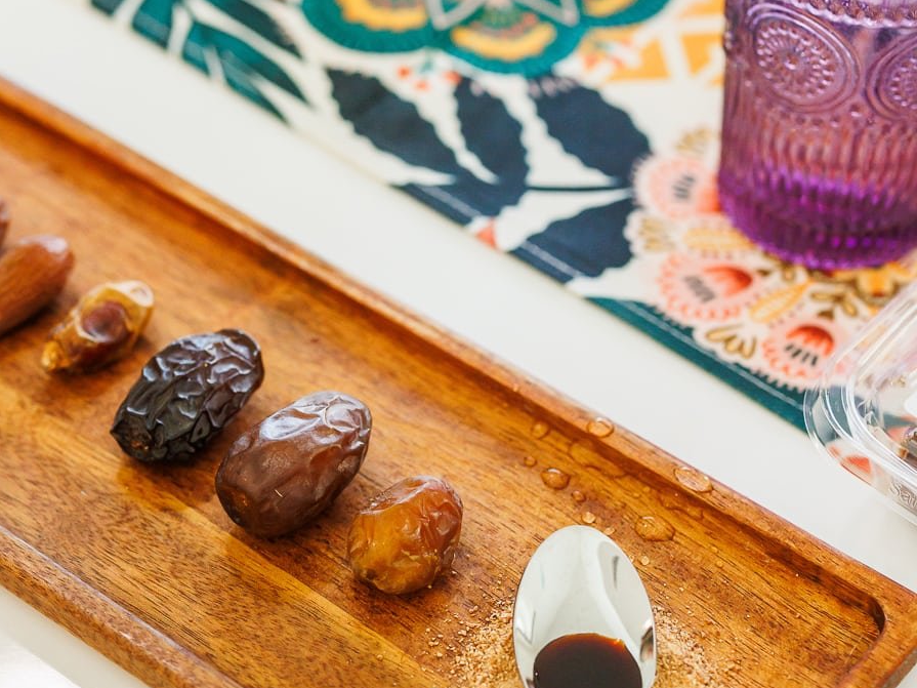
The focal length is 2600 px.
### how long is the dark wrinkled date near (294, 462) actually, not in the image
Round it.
4 centimeters

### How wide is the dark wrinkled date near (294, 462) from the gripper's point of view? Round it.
3 centimeters

